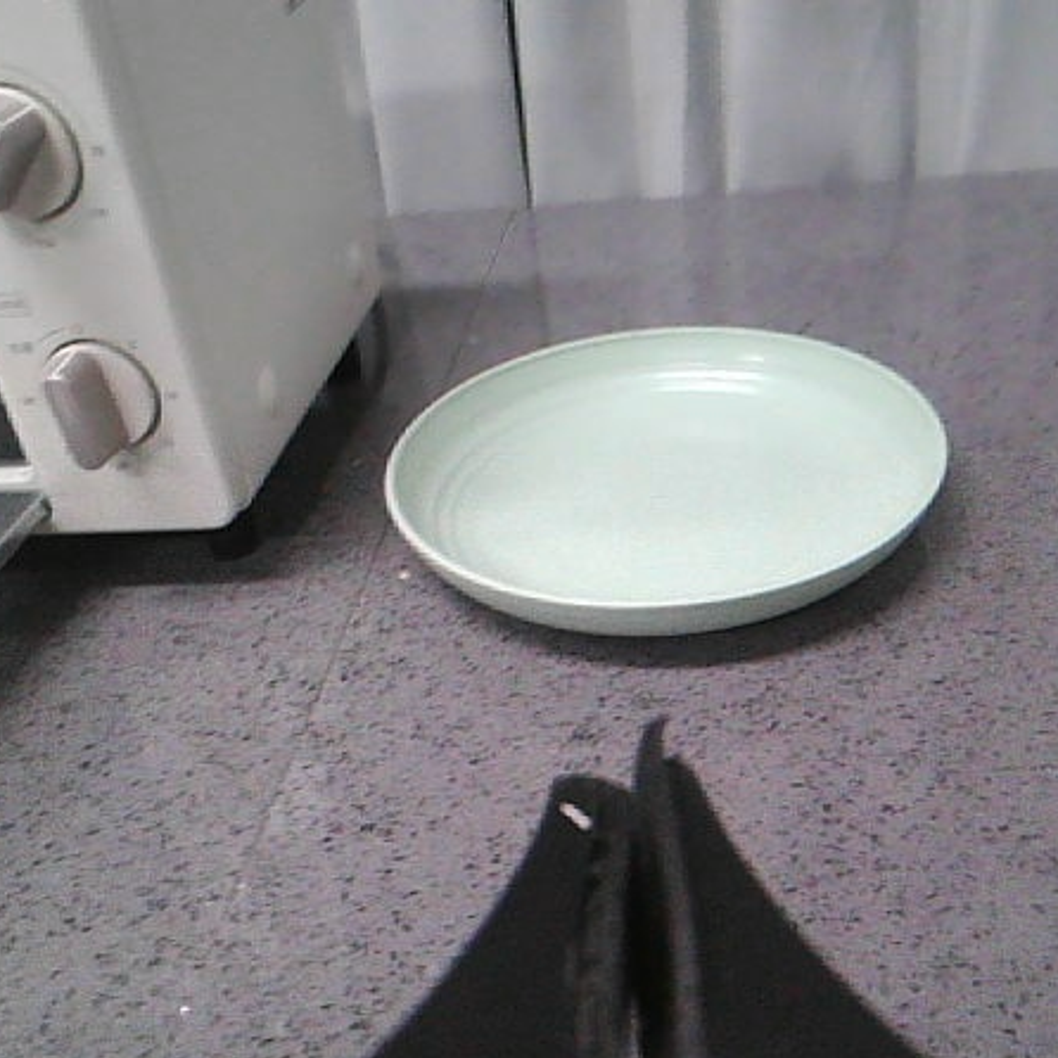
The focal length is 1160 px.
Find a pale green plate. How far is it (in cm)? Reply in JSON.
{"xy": [663, 480], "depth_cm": 43.0}
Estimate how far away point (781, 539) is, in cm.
38.9
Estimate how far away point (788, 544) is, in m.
0.39
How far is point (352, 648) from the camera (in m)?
0.37
